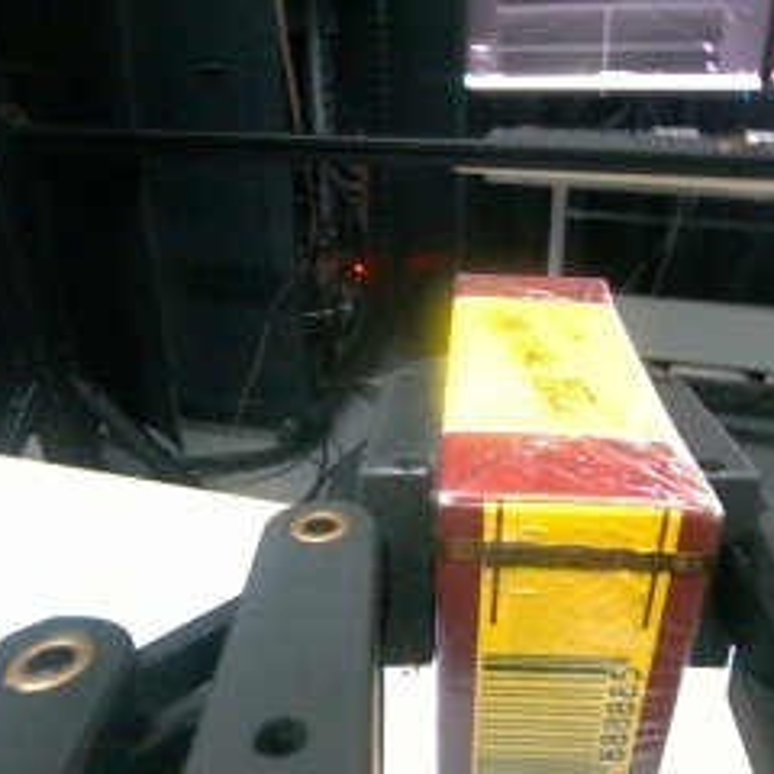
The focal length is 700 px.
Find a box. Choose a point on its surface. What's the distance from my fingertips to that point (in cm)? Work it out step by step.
Where the fingertips would meet: pixel (512, 426), depth ≈ 11.2 cm
Box: pixel (572, 533), depth ≈ 6.9 cm
Forward = object depth − fingertip depth = 6.9 − 11.2 = -4.3 cm
Right of the fingertips ≈ 0.3 cm
Down from the fingertips ≈ 0.8 cm
Distance = √(forward² + right² + down²) = √((-4.3)² + 0.3² + 0.8²) = 4.4 cm
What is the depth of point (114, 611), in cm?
39.6
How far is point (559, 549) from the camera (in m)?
0.070
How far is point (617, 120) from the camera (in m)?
1.497
